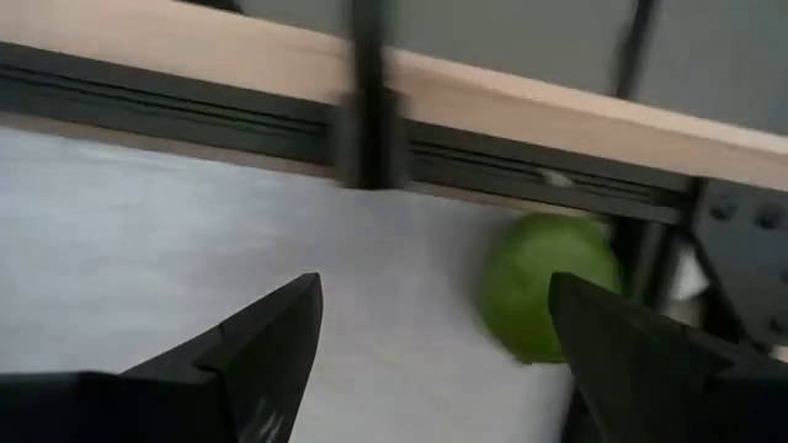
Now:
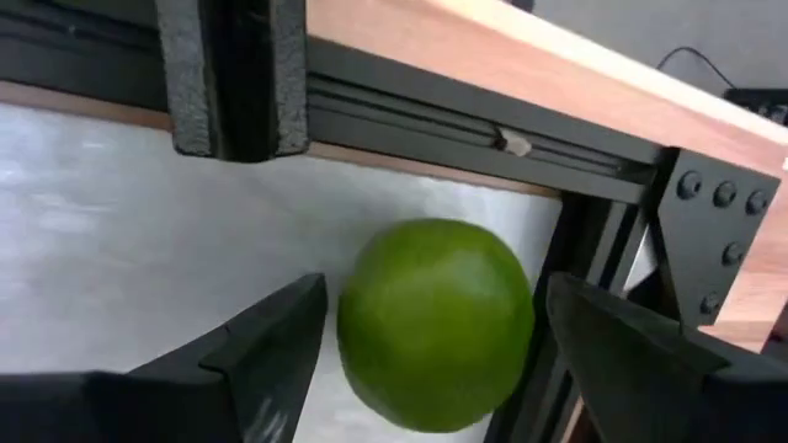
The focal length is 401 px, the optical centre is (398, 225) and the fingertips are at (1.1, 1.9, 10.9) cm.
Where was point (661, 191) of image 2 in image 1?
[693, 213]
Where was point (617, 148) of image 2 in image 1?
[648, 180]
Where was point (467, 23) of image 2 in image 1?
[524, 101]
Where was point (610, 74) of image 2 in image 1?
[643, 123]
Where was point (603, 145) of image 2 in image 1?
[635, 178]
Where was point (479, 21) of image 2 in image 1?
[534, 99]
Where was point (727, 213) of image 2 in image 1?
[775, 233]
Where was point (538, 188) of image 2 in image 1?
[586, 212]
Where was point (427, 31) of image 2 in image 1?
[493, 110]
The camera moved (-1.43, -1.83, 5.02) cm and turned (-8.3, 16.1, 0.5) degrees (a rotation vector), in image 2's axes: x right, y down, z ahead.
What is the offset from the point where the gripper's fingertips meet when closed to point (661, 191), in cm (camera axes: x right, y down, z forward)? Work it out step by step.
Match in image 1: (693, 213)
Lens distortion: small
Without the rotation = (693, 213) rotated by (8.3, -16.1, -0.5) degrees = (548, 158)
Shift in x = 548 - 661 = -113 px
Pixels from centre = 548 - 398 = 150 px
Depth = (focal length * move right - pixels from centre * move ahead) / shift = (401 * (-1.43) - 150 * 5.02) / (-113) = (-573.43 - 753) / (-113) = -1326.43 / (-113) = 11.7 cm
Right of the camera = (x - centre x) * depth / focal length = (661 - 398) * 11.7 / 401 = 7.7 cm
Down from the camera = (y - centre y) * depth / focal length = (191 - 225) * 11.7 / 401 = -1.0 cm
From the fingertips = (right, down, depth) - fingertips = (7.7, -1.0, 11.7) - (1.1, 1.9, 10.9) = (6.6, -2.9, 0.8) cm
If I closed now, would that point be between the fingertips? no
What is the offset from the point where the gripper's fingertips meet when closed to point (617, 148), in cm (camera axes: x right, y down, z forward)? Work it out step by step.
Match in image 1: (648, 180)
Lens distortion: small
Without the rotation = (648, 180) rotated by (8.3, -16.1, -0.5) degrees = (515, 127)
Shift in x = 515 - 617 = -102 px
Pixels from centre = 515 - 398 = 117 px
Depth = (focal length * move right - pixels from centre * move ahead) / shift = (401 * (-1.43) - 117 * 5.02) / (-102) = (-573.43 - 587.34) / (-102) = -1160.77 / (-102) = 11.4 cm
Right of the camera = (x - centre x) * depth / focal length = (617 - 398) * 11.4 / 401 = 6.2 cm
Down from the camera = (y - centre y) * depth / focal length = (148 - 225) * 11.4 / 401 = -2.2 cm
From the fingertips = (right, down, depth) - fingertips = (6.2, -2.2, 11.4) - (1.1, 1.9, 10.9) = (5.1, -4.1, 0.5) cm
If I closed now, would that point be between the fingertips? no
